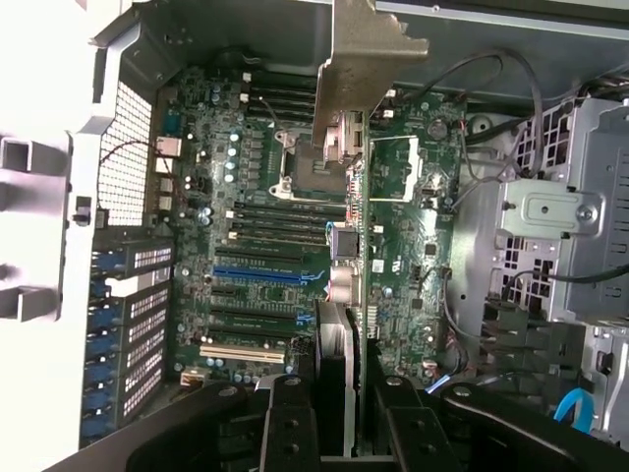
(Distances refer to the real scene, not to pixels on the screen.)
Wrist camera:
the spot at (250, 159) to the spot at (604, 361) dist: 36.7 centimetres
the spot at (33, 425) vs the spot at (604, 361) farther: the spot at (33, 425)
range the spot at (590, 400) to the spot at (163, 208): 40.3 centimetres
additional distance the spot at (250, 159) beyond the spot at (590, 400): 9.8 centimetres
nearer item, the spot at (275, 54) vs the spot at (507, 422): the spot at (507, 422)
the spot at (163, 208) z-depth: 38.1 centimetres
